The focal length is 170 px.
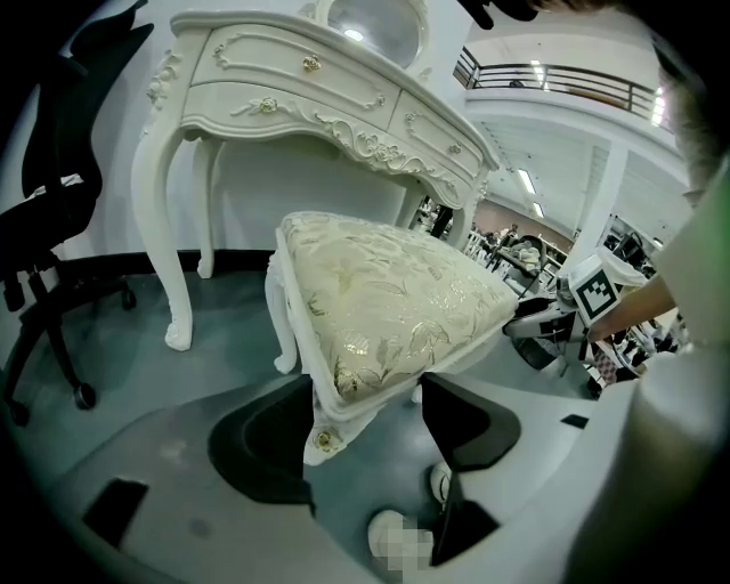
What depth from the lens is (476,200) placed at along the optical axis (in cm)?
54.7

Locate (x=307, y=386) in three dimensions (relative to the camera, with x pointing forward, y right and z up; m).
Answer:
(0.072, -0.029, -0.043)

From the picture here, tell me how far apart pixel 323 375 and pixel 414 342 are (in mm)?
48

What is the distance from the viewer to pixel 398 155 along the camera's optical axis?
342 millimetres

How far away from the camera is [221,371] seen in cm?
35.5

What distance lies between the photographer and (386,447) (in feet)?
1.100

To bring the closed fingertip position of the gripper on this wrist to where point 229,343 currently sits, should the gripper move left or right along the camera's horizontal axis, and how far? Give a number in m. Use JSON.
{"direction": "left", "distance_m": 0.425}

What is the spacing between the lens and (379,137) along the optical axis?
299 mm

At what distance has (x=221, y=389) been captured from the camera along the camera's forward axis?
0.321 meters

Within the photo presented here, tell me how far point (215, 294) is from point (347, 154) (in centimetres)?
66.6

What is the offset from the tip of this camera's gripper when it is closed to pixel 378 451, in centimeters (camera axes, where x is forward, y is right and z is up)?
(21.3, 1.4, -32.1)

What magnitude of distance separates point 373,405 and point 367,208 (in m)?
0.901

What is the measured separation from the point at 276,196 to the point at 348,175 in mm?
325

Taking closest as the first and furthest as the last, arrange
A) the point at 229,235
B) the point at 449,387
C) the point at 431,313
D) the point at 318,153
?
the point at 449,387 → the point at 431,313 → the point at 318,153 → the point at 229,235

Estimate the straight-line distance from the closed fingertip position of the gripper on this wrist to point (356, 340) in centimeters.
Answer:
4.5

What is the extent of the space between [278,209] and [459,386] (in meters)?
0.814

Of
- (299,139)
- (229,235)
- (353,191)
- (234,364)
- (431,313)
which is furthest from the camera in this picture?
(353,191)

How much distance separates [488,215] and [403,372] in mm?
6603

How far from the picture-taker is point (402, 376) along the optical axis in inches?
3.10

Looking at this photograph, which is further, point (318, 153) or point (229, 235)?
point (229, 235)

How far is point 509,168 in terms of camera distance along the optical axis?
2.909 metres

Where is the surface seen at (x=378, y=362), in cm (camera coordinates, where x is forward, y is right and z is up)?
(7.6, 0.4, -3.2)

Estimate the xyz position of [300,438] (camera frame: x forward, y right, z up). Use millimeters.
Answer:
(62, -31, -67)

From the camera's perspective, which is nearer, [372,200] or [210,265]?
[210,265]

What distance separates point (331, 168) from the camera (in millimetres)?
630

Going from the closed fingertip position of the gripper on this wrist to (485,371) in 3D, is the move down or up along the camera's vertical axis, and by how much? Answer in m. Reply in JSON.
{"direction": "down", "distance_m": 0.304}

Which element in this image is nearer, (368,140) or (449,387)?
(449,387)
